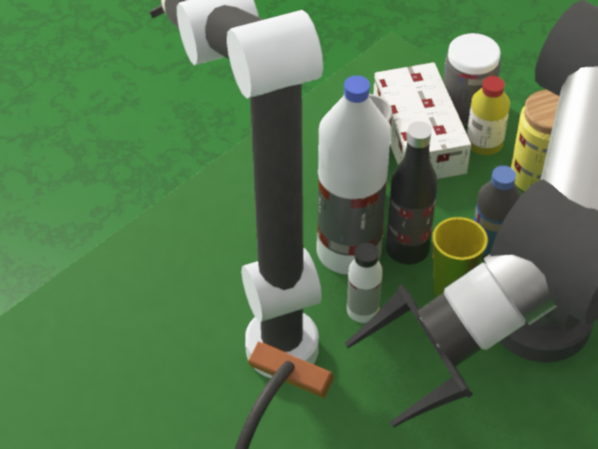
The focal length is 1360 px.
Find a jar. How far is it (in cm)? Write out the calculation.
Position in the image: (469, 70)
Endpoints: (465, 125), (476, 34)
Size in the image = sqrt((476 - 465)**2 + (125 - 34)**2) = 92 px
Actual size ~ 13.4 cm
Distance = focal length * actual size / size in the image = 1360 * 13.4 / 92 = 198.1 cm
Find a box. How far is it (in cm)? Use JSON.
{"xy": [429, 106], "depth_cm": 193.8}
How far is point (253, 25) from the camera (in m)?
1.34
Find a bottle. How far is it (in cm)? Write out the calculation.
Position in the image: (412, 199)
Endpoints: (391, 190), (435, 195)
Size in the image = sqrt((435 - 391)**2 + (195 - 190)**2) = 44 px
Actual size ~ 5.7 cm
Distance = focal length * actual size / size in the image = 1360 * 5.7 / 44 = 176.2 cm
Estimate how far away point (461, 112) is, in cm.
197.4
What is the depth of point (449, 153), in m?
1.90
